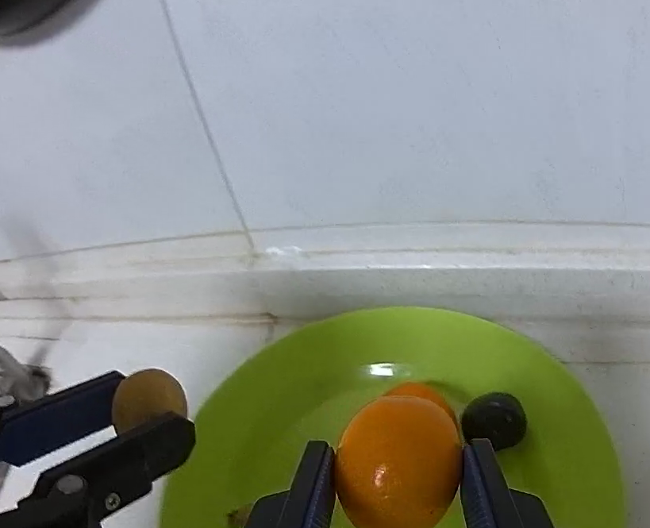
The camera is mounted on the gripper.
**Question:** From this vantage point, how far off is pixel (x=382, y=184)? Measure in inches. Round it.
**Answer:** 10 inches, roughly.

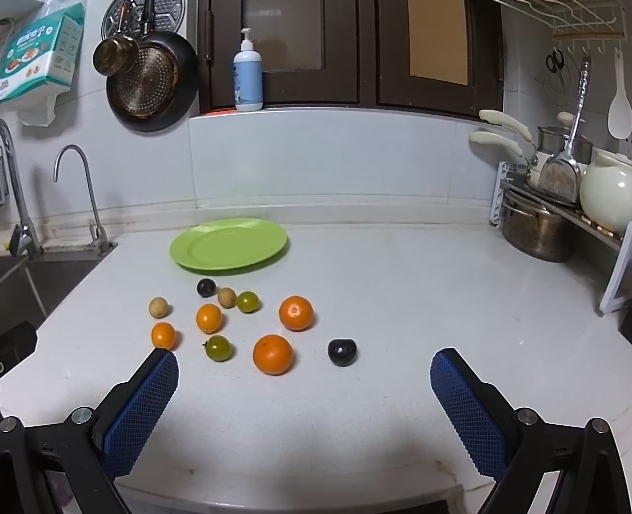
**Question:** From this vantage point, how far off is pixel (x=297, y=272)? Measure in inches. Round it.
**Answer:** 19 inches, roughly.

